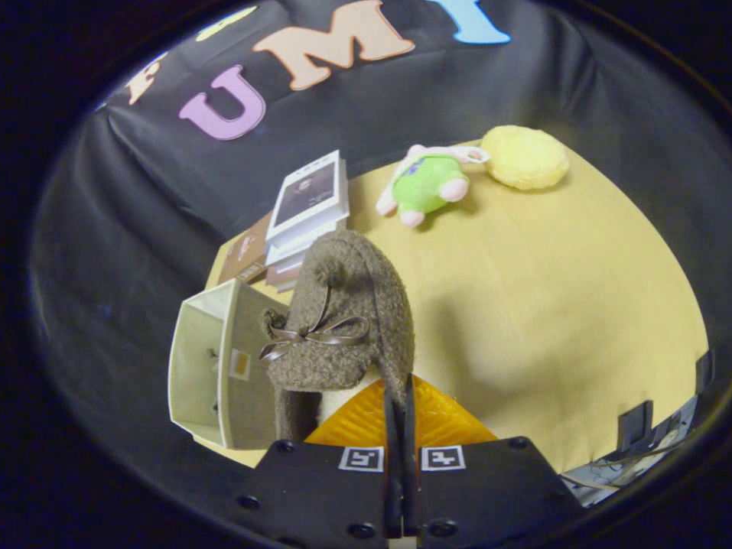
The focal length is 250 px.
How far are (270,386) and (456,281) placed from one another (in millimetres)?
322

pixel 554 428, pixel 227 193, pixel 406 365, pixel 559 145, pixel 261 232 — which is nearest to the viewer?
pixel 406 365

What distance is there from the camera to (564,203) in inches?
12.82

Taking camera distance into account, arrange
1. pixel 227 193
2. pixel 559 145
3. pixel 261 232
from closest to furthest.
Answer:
pixel 559 145
pixel 261 232
pixel 227 193

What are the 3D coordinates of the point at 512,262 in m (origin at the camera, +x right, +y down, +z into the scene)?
(0.217, -0.023, 0.328)

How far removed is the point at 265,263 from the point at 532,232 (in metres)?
0.50

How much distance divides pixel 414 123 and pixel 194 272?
1005 millimetres

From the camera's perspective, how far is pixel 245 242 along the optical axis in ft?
2.08

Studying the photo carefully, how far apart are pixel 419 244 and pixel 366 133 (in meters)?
0.52

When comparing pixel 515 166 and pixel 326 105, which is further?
pixel 326 105

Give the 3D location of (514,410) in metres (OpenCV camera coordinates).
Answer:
(0.179, 0.197, 0.229)

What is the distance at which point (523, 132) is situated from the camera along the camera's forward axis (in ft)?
1.07

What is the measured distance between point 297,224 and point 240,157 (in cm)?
58.9

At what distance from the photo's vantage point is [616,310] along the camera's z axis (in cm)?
21.0

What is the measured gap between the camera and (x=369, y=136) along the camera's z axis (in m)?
0.68

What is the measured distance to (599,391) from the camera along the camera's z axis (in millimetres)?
176

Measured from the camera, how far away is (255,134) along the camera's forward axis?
0.66 meters

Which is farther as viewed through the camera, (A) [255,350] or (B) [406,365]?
(A) [255,350]

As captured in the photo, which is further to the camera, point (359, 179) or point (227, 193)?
point (227, 193)

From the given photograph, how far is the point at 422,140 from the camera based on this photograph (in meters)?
0.68

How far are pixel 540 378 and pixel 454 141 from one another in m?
0.78

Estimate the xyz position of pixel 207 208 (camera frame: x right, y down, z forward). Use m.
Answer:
(-0.704, -0.332, 0.904)

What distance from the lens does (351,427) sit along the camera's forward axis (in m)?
0.09
